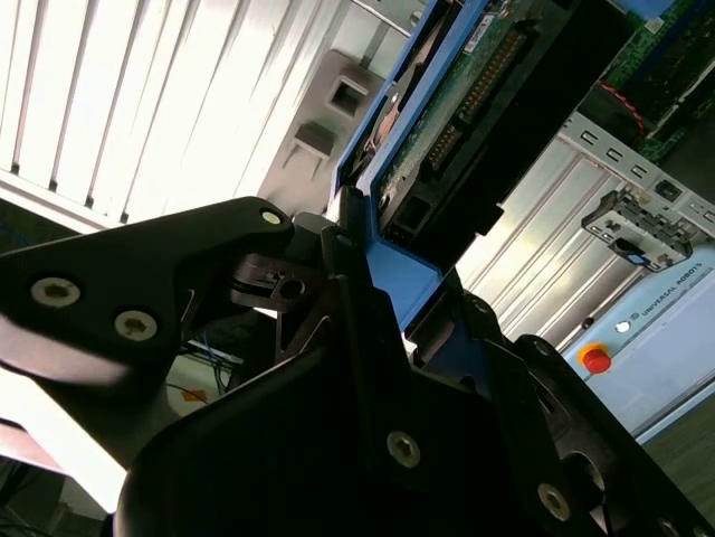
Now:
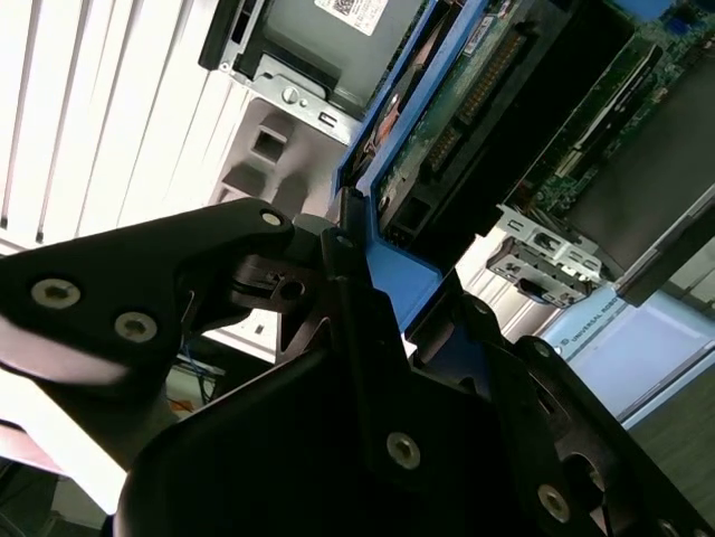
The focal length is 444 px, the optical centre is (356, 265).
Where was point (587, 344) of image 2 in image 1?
[656, 319]
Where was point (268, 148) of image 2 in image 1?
[344, 102]
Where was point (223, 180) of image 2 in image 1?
[295, 137]
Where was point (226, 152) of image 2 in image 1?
[294, 109]
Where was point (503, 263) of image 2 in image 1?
[602, 221]
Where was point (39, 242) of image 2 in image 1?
[88, 206]
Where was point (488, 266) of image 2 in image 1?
[584, 225]
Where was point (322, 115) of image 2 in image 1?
hidden
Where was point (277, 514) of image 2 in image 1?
on the gripper
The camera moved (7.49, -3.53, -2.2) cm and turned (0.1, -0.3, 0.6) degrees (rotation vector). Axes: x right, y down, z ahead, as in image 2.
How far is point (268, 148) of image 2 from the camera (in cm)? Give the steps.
In image 1: (344, 102)
Lens distortion: small
Without the rotation = (344, 102) rotated by (-0.1, 0.3, -0.6) degrees = (345, 103)
Parallax in x = 345 - 268 = 77 px
Pixels from centre = 345 - 356 = -11 px
Depth = (focal length * move right - pixels from centre * move ahead) / parallax = (444 * 7.49 - (-11) * (-2.2)) / 77 = (3325.56 - 24.2) / 77 = 3301.36 / 77 = 42.9 cm
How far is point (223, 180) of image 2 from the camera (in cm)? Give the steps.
In image 1: (295, 137)
Lens distortion: small
Without the rotation = (295, 137) rotated by (-0.1, 0.3, -0.6) degrees = (296, 139)
Parallax in x = 296 - 223 = 73 px
Pixels from centre = 296 - 356 = -60 px
Depth = (focal length * move right - pixels from centre * move ahead) / parallax = (444 * 7.49 - (-60) * (-2.2)) / 73 = (3325.56 - 132) / 73 = 3193.56 / 73 = 43.7 cm
